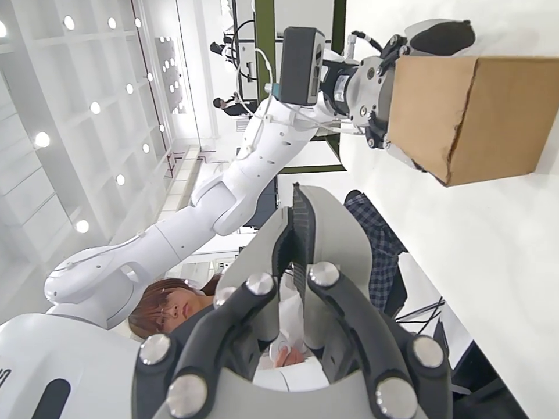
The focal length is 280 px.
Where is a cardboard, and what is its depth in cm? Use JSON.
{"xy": [470, 120], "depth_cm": 16.8}
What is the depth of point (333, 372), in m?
0.085
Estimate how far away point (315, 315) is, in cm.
8.5
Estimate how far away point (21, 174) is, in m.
3.698
